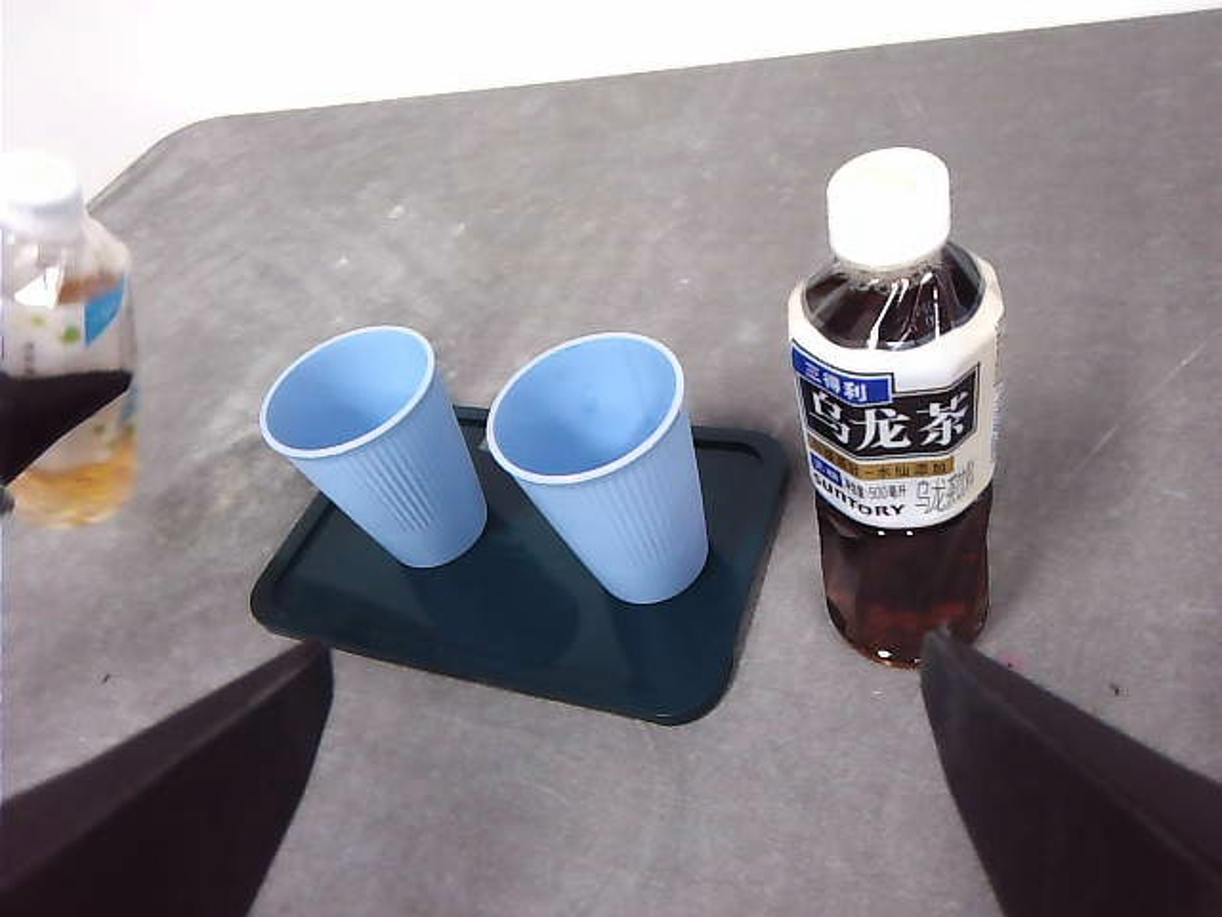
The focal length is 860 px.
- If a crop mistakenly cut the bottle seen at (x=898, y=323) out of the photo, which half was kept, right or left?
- Left.
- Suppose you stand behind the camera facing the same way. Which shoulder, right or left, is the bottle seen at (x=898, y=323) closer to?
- Right.
